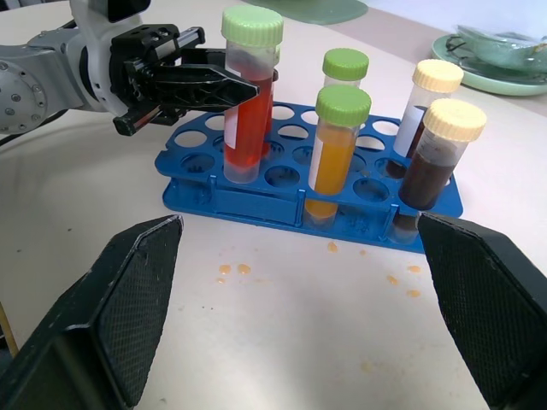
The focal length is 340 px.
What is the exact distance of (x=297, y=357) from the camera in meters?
0.212

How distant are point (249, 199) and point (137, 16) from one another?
0.511ft

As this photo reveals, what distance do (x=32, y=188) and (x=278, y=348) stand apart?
265 millimetres

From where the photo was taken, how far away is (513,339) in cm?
6.3

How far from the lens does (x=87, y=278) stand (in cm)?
6.4

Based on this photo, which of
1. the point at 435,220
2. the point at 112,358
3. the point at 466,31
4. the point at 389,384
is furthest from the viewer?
the point at 466,31

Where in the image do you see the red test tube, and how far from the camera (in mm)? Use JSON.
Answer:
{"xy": [246, 129], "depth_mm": 235}

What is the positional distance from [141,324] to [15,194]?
309 millimetres

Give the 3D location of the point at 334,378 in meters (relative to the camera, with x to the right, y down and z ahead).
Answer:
(0.040, 0.107, 0.204)

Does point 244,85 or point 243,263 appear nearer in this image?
point 244,85

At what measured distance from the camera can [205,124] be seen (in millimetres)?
326

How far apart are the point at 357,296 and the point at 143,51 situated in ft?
0.732

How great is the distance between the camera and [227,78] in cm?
20.3

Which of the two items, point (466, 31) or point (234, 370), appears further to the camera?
point (466, 31)

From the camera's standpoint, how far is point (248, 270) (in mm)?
257

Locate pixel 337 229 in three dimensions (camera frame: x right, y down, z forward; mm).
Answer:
(56, 21, 277)

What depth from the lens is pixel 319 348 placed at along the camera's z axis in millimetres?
217

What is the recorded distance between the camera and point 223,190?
26.9cm
